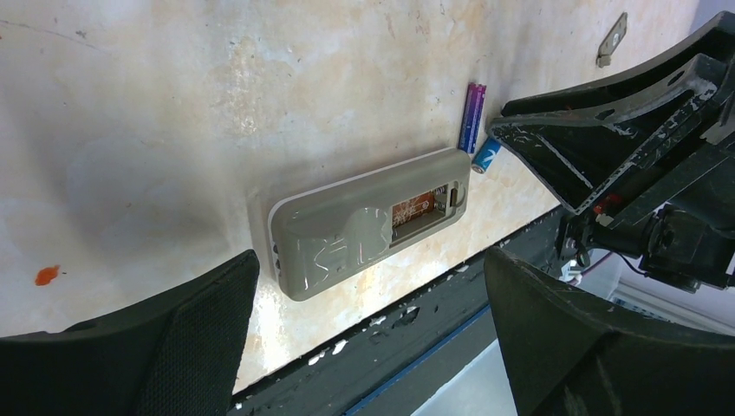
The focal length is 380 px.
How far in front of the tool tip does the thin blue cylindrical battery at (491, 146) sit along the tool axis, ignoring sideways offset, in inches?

5 in

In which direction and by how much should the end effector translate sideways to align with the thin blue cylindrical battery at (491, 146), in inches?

3 in right

